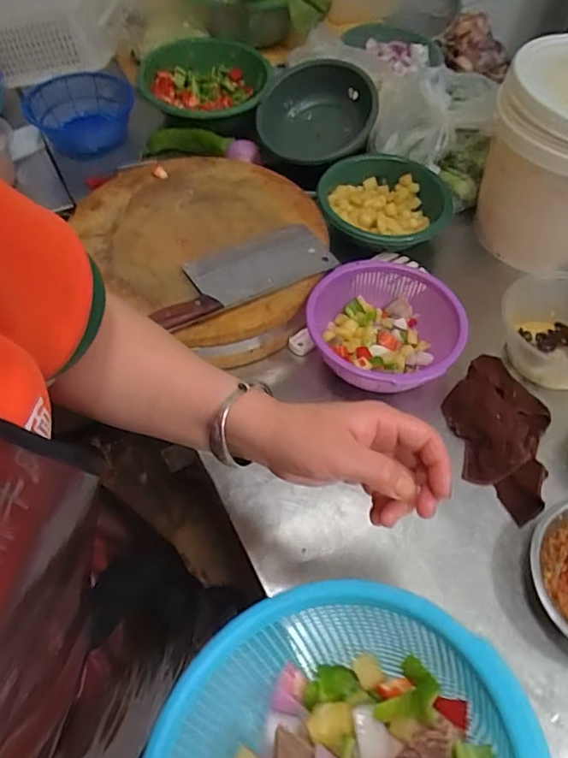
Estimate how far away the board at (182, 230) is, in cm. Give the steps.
Endpoints: (84, 196), (285, 346)
True size ≈ 36.1 cm
Size in pixels = √((285 − 84)² + (346 − 196)²) = 251 px
Focal length ≈ 550 px
Distance = focal length × true size / size in pixels = 550 × 36.1 / 251 = 79.1 cm
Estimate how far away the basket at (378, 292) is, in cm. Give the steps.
Endpoints: (306, 325), (468, 325)
True size ≈ 21.4 cm
Size in pixels = 468 − 306 = 162 px
Distance = focal length × true size / size in pixels = 550 × 21.4 / 162 = 72.7 cm
